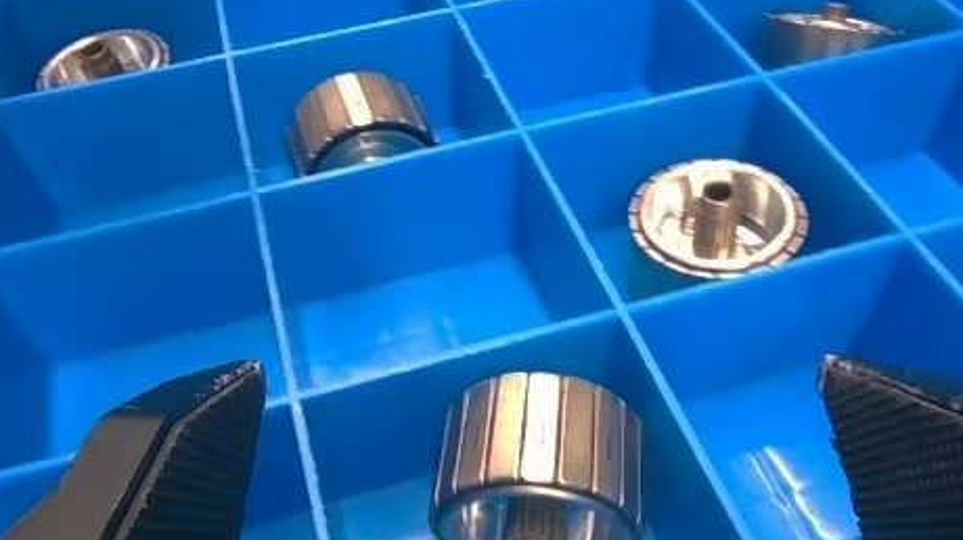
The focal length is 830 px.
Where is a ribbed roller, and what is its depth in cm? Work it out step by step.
Location: (536, 471)
Endpoints: (436, 476), (641, 476)
Size in the image = 641 - 436 = 205 px
Physical size ~ 3.3 cm
Depth = focal length * physical size / size in the image = 830 * 3.3 / 205 = 13.4 cm
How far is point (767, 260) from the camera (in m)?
0.157
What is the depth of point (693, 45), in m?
0.201
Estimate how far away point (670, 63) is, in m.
0.212
